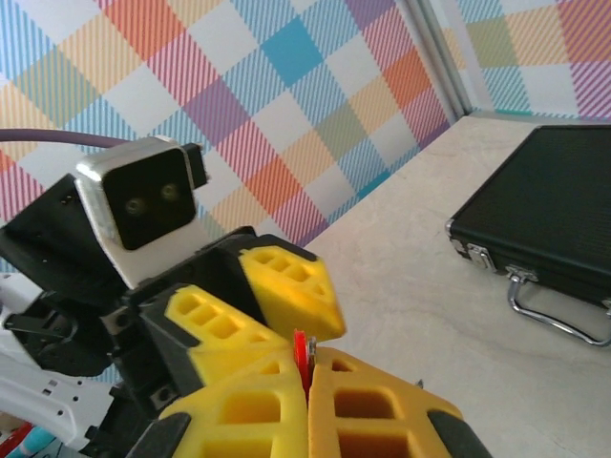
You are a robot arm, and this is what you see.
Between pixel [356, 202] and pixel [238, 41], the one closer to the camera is pixel [238, 41].
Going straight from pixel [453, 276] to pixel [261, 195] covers 40.3 centimeters.
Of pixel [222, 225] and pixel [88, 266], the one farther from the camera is pixel [222, 225].
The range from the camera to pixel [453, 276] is 48.2 centimeters.
